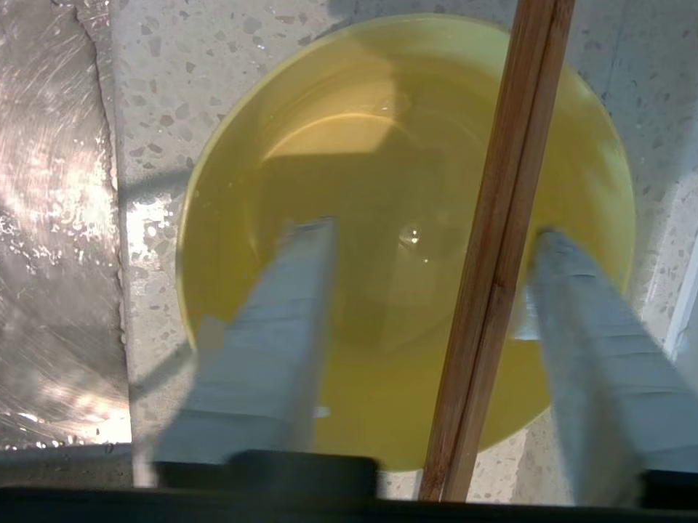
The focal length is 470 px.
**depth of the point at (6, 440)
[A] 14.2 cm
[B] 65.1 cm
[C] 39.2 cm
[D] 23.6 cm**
C

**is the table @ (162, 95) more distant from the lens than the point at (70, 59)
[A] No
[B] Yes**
A

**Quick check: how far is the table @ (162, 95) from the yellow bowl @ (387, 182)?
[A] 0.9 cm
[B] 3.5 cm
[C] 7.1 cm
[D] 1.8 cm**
C

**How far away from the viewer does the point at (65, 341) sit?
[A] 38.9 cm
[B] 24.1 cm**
A

